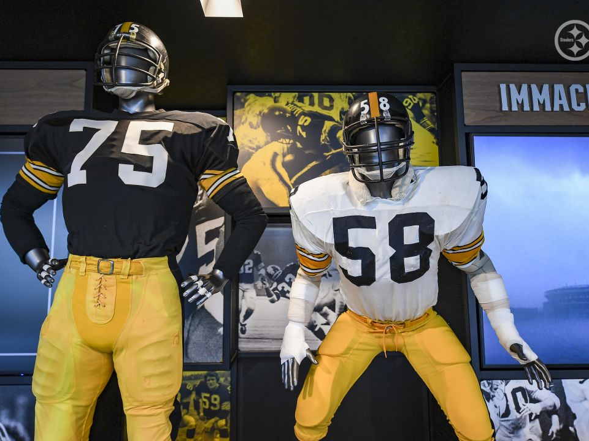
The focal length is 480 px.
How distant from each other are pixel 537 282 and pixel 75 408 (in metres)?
2.03

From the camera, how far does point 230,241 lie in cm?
170

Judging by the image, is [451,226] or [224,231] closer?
[451,226]

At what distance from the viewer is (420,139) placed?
8.58ft

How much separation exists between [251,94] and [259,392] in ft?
5.21

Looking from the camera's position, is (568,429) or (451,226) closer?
(451,226)

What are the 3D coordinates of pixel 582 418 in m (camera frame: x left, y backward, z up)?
(-1.31, -2.22, -0.90)

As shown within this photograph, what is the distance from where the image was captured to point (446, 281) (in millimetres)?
2372

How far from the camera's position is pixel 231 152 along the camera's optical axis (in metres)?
1.70

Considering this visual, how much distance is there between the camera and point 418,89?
104 inches

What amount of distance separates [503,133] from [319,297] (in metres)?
1.21

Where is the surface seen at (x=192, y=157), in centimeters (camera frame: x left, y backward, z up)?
(35, -166, 22)

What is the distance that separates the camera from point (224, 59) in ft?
7.47

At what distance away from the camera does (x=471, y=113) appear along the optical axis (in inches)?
90.2

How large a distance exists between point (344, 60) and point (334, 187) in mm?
800

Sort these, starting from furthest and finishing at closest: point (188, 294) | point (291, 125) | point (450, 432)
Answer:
point (291, 125), point (450, 432), point (188, 294)

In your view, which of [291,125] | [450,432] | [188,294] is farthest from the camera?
[291,125]

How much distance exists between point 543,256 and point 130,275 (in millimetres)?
1883

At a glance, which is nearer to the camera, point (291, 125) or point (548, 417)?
point (548, 417)

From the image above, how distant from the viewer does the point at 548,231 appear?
2.33m

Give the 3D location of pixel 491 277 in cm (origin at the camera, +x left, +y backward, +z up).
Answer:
(-74, -184, -21)

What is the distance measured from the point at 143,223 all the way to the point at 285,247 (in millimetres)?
1162

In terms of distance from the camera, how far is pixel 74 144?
1615 mm
